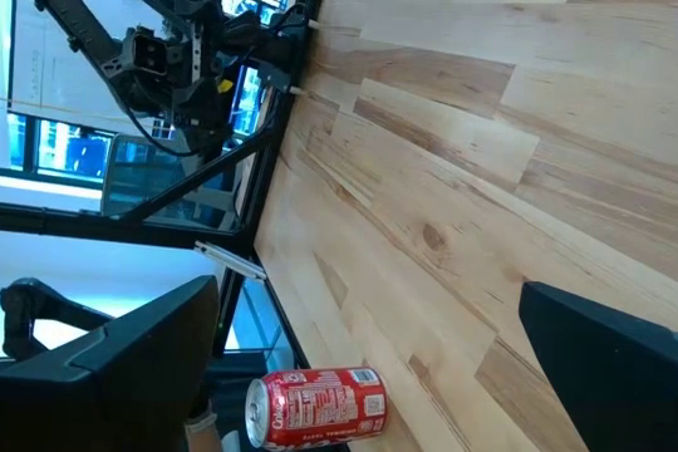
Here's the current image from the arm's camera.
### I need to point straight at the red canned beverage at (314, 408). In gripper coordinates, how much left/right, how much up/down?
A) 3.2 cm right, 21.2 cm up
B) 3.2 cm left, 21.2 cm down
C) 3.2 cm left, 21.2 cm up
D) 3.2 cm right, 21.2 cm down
B)

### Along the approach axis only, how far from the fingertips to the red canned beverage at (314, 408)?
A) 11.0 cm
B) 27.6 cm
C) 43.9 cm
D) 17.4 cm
D)

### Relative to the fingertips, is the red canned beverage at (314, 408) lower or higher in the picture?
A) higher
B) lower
B)

